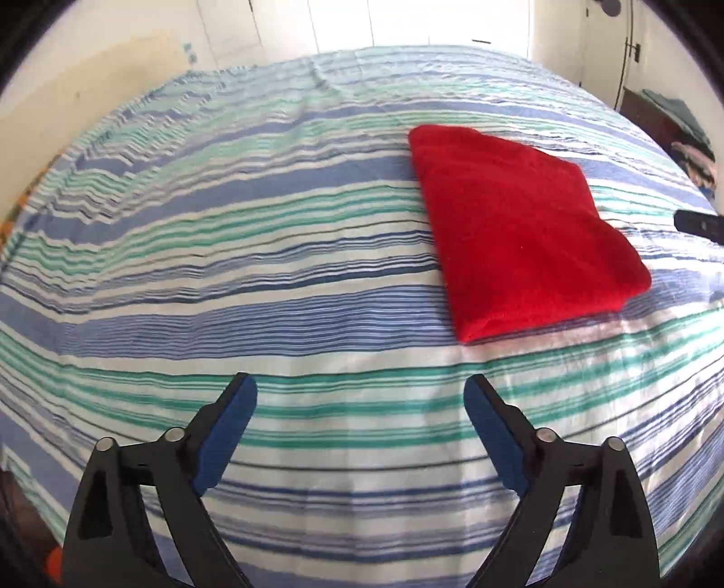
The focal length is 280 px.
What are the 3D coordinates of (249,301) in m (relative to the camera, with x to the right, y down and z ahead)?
(-0.095, 0.002, 0.234)

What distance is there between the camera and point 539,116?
0.382m

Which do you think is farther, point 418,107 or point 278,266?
point 418,107

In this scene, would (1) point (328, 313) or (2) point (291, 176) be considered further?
(2) point (291, 176)

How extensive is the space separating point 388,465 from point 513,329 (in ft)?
0.416

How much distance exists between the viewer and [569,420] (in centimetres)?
13.7

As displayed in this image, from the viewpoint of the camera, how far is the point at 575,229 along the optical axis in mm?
195

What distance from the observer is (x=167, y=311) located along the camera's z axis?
0.798 ft

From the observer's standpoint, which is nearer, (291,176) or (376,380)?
(376,380)

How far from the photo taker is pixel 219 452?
7.1cm

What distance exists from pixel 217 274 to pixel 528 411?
298 millimetres

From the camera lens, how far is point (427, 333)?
7.64 inches

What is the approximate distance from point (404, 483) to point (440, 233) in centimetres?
18.7

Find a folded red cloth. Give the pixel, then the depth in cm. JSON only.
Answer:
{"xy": [520, 235], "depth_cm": 19.3}

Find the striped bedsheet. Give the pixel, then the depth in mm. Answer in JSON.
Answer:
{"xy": [281, 311], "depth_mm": 223}

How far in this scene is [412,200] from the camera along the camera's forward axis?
0.279m

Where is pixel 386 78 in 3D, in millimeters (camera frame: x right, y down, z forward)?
(78, -609, 589)

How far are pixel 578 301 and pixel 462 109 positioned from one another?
0.428 meters

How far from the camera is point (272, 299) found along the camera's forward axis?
0.232 metres
